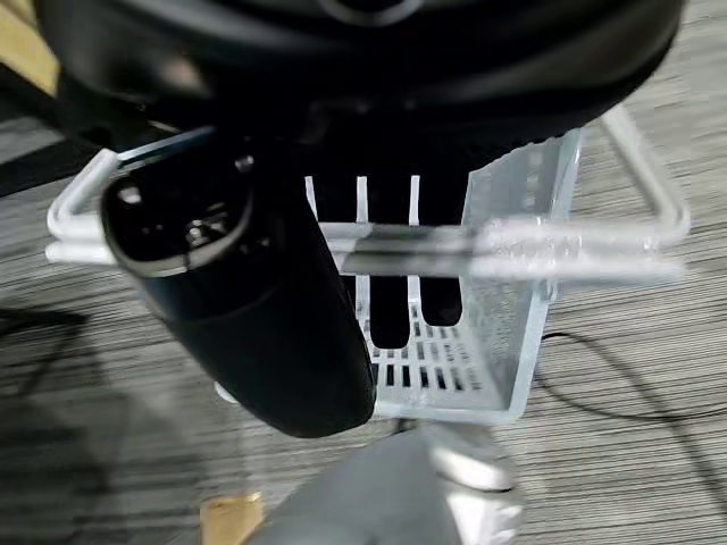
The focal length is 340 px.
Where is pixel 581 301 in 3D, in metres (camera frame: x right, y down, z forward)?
(0.368, 0.029, 0.572)

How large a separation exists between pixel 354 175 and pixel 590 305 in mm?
627

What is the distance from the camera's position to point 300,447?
615 millimetres

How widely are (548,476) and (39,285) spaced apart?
1.177 meters

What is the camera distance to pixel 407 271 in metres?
0.103

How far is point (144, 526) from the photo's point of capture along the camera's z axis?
658 mm

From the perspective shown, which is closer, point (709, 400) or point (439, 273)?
point (439, 273)

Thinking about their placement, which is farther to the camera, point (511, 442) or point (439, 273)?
point (511, 442)

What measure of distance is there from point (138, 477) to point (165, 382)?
0.190 metres

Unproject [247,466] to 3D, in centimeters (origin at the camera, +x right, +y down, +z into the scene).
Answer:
(-21.2, 33.7, 63.2)

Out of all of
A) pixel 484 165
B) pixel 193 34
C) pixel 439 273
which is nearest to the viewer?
pixel 193 34

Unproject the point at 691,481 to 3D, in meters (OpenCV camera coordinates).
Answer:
(0.497, 0.299, 0.502)

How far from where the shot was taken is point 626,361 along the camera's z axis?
1.784 feet

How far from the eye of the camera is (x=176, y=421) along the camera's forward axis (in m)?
0.683

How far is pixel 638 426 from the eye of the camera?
1.728ft

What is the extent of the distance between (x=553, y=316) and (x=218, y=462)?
0.664 meters

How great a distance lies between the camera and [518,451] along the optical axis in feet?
1.809

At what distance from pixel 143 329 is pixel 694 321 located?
1.025m

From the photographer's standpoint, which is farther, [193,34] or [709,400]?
[709,400]

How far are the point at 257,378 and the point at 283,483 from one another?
65.4 cm

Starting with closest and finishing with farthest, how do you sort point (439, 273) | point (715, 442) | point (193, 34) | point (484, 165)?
point (193, 34), point (484, 165), point (439, 273), point (715, 442)

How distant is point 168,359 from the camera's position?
0.715 m

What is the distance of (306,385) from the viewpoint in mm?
68
